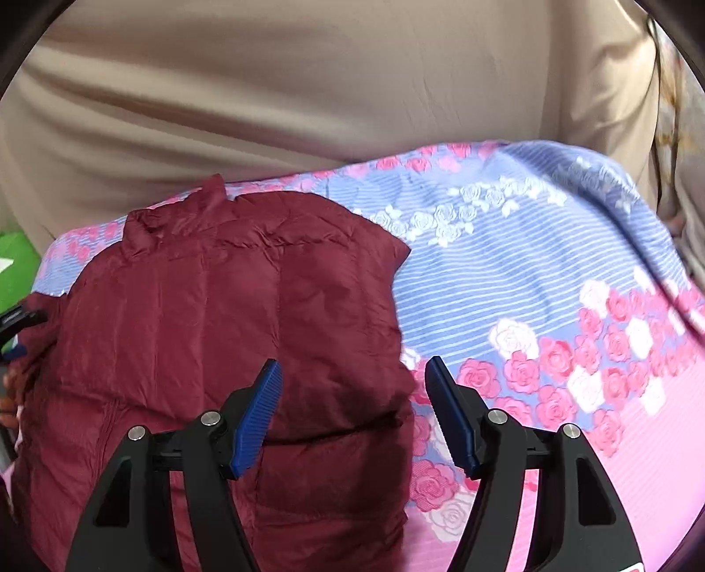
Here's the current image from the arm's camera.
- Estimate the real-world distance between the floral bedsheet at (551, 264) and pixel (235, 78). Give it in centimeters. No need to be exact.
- Around 39 cm, point to point.
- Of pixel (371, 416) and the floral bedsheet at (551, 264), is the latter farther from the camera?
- yep
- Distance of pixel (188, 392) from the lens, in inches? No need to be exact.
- Its depth is about 6 in.
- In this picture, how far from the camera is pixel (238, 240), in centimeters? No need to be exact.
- Pixel (238, 240) sits about 23 cm away.
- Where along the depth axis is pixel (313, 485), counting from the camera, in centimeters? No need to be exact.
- Roughly 12 cm from the viewpoint.
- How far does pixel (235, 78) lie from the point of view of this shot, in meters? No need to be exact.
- 0.21 m, roughly.
